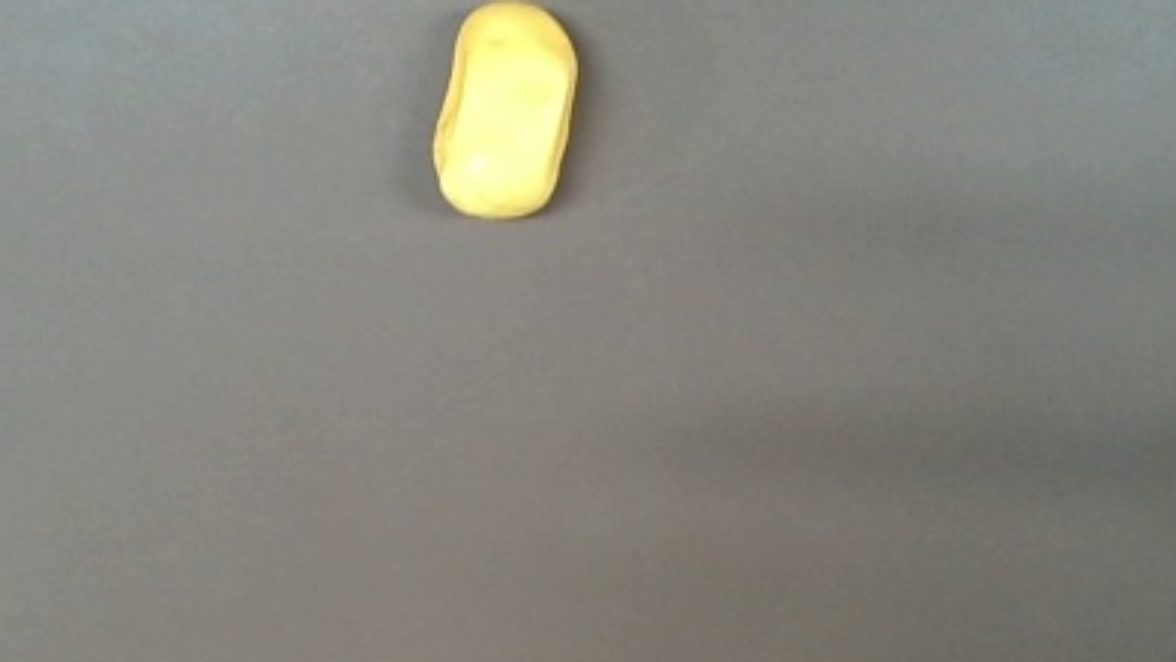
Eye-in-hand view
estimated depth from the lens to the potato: 19.6 in
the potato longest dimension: 3.6 in
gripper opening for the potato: 2.3 in
